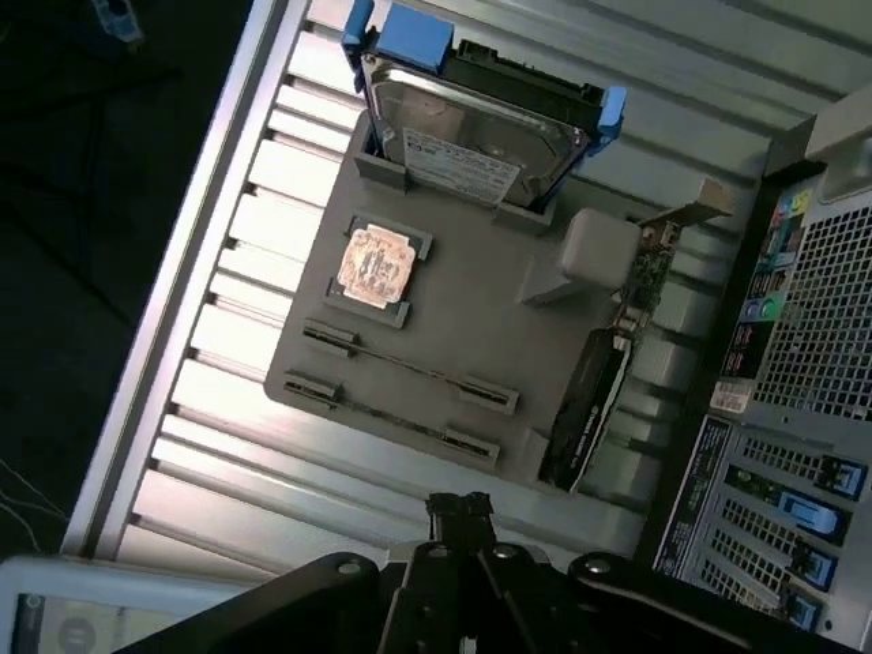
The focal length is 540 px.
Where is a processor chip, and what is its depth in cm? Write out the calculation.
Location: (379, 255)
Edge pixels: (363, 301), (389, 231)
Span in pixels = √((389 − 363)² + (301 − 231)²) = 75 px
Actual span ≈ 4.8 cm
Distance = focal length × actual span ÷ span in pixels = 540 × 4.8 ÷ 75 = 34.6 cm
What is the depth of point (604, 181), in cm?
36.9
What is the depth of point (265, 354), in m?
0.36
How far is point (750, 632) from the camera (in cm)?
7.8
